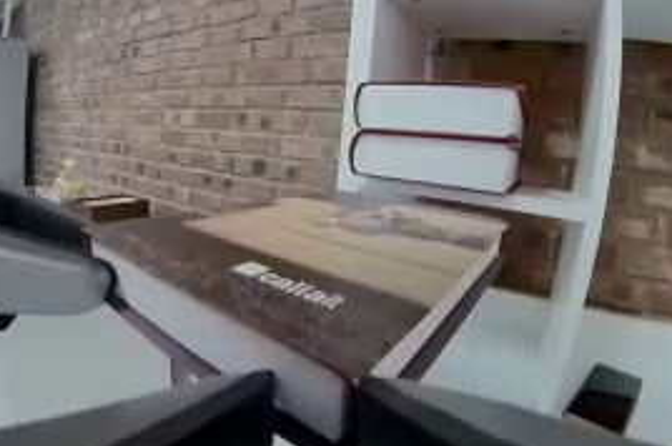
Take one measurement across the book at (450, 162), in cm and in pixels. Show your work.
True span ≈ 17.6 cm
Endpoints: (349, 155), (516, 167)
Span in the image = sqrt((516 - 349)^2 + (167 - 155)^2) = 167 px
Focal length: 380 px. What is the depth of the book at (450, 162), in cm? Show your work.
Distance = focal length * true span / span in the image = 380 * 17.6 / 167 = 40.0 cm
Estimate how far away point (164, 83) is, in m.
1.122
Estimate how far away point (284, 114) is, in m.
0.884
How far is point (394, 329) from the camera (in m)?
0.120
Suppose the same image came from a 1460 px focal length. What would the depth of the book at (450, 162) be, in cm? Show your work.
Distance = focal length * true span / span in the image = 1460 * 17.6 / 167 = 153.9 cm
